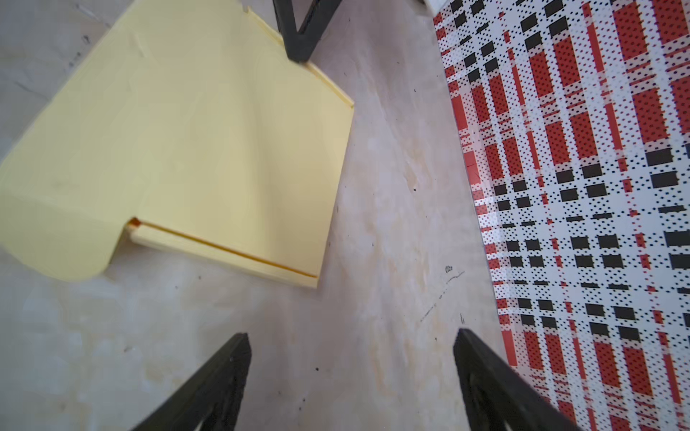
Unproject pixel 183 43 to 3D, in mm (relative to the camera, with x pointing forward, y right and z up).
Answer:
(131, -90, 84)

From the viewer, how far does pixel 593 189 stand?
0.40 metres

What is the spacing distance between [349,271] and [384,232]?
6.6cm

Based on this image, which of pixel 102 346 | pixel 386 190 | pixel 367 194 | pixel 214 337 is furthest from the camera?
pixel 386 190

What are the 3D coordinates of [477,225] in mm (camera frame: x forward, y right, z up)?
(462, 242, -28)

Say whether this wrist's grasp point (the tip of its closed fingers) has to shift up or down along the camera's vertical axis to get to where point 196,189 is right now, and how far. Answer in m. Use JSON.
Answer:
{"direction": "up", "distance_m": 0.060}

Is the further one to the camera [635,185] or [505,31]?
[505,31]

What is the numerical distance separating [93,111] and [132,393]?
0.13m

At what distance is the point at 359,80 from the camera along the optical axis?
29.3 cm

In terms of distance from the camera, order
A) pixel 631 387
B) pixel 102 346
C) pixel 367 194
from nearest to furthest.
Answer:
pixel 102 346 < pixel 367 194 < pixel 631 387

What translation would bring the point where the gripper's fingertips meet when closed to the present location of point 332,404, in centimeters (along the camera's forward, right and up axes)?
(10.8, -1.3, -10.2)

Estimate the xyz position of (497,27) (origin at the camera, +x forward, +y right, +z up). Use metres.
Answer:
(0.454, 0.277, 0.321)

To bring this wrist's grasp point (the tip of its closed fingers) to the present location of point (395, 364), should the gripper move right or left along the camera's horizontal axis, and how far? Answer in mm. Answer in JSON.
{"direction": "right", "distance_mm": 50}

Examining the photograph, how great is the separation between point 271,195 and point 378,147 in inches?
7.07

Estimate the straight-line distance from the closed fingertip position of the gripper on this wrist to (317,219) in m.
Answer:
0.09

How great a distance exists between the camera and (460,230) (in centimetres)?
41.2

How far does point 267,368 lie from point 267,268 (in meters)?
0.08

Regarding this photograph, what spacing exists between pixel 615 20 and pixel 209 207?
57.1 cm

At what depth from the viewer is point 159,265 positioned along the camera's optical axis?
0.14 meters

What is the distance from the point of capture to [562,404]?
0.45 metres

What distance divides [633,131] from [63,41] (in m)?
0.61

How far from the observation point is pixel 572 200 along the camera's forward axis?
0.42 m

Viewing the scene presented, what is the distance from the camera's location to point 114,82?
0.11 metres

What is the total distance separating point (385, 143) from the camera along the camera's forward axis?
30.8 centimetres

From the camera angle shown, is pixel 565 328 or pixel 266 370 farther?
pixel 565 328

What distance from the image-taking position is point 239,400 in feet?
0.28

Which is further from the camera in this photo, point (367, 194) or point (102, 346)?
point (367, 194)
